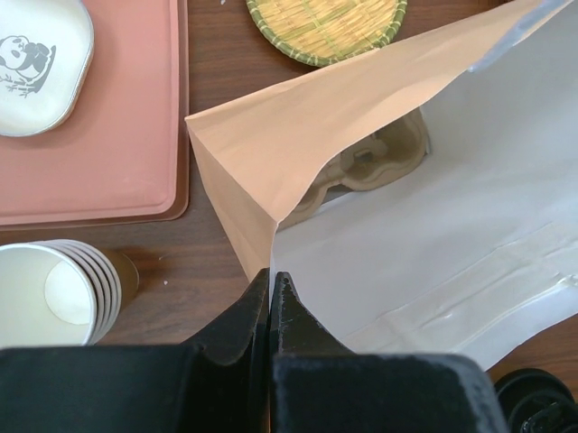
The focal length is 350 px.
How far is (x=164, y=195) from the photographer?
0.349 meters

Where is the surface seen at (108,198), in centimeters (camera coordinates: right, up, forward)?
(-18.4, 2.0, 34.5)

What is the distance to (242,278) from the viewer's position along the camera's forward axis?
378 millimetres

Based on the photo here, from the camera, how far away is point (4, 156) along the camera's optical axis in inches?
13.18

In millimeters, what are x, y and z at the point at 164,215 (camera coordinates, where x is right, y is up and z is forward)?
(-127, 4, 344)

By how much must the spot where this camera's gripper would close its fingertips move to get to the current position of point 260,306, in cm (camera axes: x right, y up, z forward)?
(-0.2, -0.1, -4.7)

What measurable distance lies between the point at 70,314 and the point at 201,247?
130 millimetres

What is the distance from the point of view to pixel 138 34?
0.355 meters

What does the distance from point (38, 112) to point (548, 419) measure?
1.744 feet

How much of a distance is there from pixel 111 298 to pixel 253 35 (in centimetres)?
30.4

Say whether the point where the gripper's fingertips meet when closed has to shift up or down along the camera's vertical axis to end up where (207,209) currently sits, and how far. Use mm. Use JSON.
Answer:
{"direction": "up", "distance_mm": 35}

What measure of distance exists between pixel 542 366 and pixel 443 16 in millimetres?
435

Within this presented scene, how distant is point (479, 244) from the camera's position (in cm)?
40.7

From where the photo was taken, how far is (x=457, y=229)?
1.309 feet

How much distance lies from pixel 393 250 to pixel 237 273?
172 mm

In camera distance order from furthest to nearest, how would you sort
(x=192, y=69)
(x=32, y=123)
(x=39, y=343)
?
(x=192, y=69) > (x=32, y=123) > (x=39, y=343)

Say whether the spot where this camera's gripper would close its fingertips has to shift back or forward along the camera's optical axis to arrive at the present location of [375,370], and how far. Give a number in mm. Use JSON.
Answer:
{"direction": "back", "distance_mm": 115}

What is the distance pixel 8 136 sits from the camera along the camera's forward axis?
1.099 feet

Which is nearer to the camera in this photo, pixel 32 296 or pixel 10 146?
pixel 32 296

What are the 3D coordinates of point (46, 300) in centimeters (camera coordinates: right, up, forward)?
(-21.1, -6.9, 29.6)

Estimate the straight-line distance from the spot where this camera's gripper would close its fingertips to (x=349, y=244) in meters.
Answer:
0.240

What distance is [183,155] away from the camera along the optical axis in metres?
0.357

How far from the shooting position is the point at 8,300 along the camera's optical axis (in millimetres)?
260

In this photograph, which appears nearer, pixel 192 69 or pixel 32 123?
pixel 32 123

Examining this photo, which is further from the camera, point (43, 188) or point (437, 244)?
point (437, 244)

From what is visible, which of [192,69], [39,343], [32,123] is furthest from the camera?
[192,69]

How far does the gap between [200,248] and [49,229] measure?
0.151 meters
